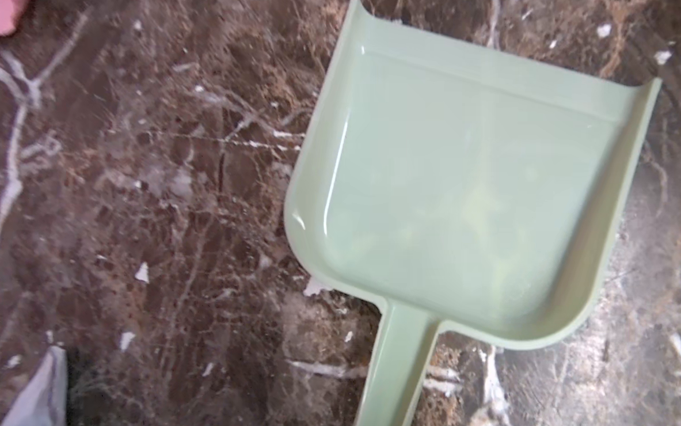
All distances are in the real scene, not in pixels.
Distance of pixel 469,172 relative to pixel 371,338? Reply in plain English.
Roughly 3.1 inches.
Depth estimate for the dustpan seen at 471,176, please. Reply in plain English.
Maybe 6.3 inches.
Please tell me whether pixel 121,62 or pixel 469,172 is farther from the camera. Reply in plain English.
I think pixel 121,62.
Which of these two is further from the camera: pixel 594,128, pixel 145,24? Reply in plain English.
Probably pixel 145,24.
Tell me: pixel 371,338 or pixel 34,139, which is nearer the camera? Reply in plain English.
Pixel 371,338 is nearer.
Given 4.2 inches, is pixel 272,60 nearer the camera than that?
no
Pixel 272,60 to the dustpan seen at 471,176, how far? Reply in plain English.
Roughly 4.1 inches.
